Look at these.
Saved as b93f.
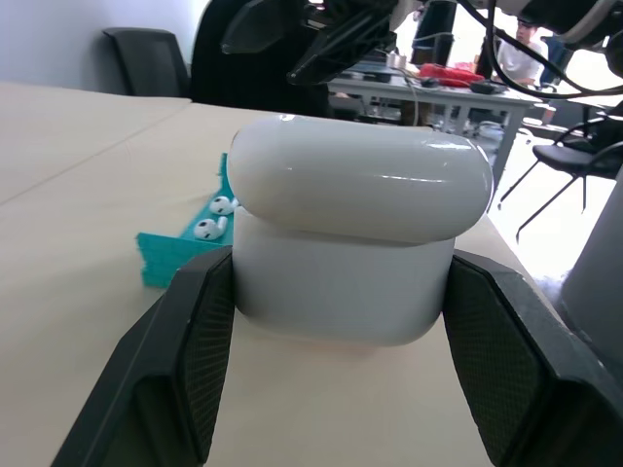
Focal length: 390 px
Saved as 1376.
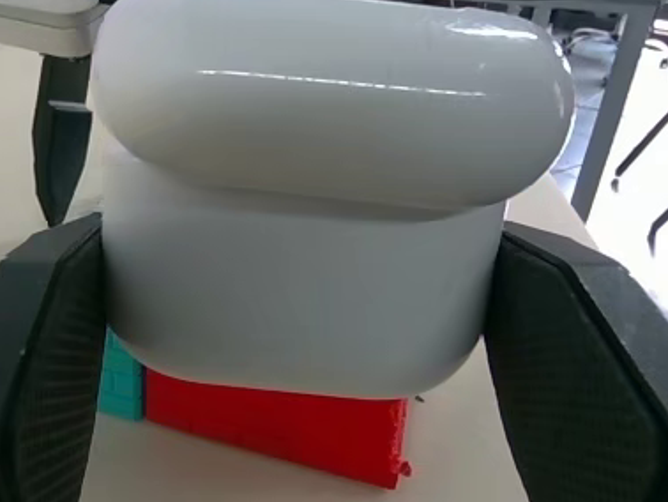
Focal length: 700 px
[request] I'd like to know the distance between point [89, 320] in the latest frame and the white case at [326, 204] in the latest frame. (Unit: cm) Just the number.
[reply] 3.3
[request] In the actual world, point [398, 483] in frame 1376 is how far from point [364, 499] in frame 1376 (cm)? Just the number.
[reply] 1.4
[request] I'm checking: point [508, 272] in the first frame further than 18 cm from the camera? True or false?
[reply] false
